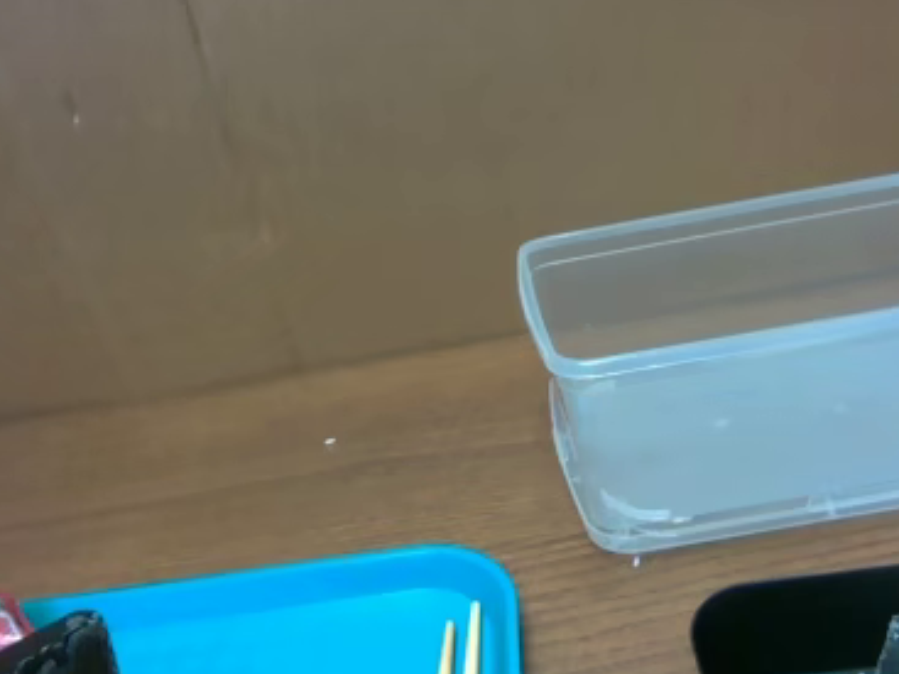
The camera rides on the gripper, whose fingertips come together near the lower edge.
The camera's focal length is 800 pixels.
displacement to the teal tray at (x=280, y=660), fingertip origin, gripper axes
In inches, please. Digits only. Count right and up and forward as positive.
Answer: [-3.8, -7.8, 7.8]
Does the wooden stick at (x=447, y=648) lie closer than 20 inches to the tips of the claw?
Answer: Yes.
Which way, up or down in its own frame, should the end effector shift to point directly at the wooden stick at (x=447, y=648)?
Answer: down
